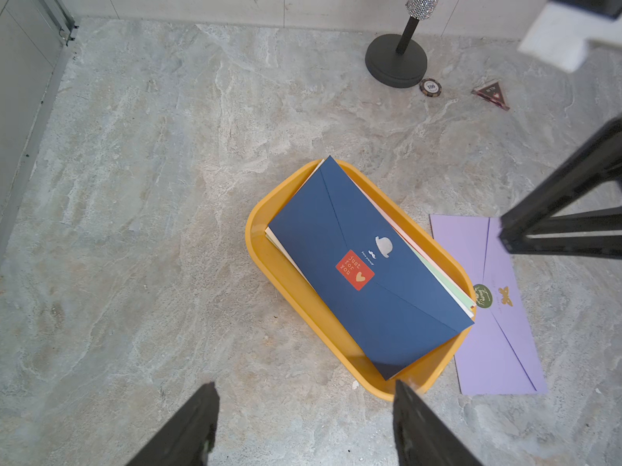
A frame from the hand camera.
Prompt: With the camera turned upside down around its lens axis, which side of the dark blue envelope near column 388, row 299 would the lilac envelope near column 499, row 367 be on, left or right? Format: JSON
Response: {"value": "left"}

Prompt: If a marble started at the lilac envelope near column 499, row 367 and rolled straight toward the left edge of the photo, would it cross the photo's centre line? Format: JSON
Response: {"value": "yes"}

